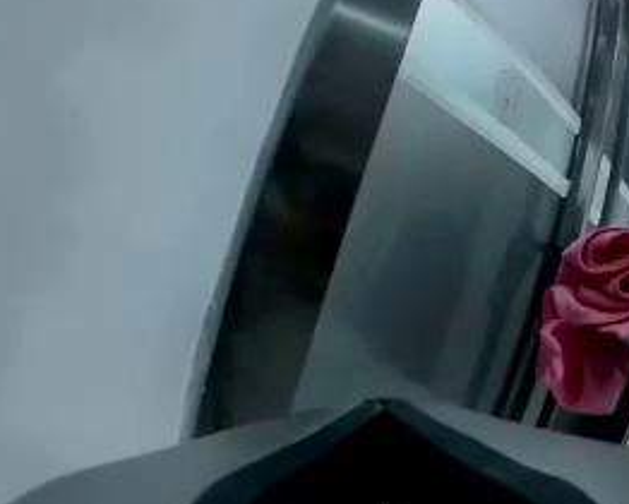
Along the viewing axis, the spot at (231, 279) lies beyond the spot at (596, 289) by 69 mm.
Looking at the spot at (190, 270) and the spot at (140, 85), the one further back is the spot at (190, 270).
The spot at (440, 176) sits 611 mm from the camera.
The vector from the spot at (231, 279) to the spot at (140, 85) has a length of 145 mm.
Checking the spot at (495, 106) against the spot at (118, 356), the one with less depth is the spot at (118, 356).
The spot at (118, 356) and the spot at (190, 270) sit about 83 mm from each other.
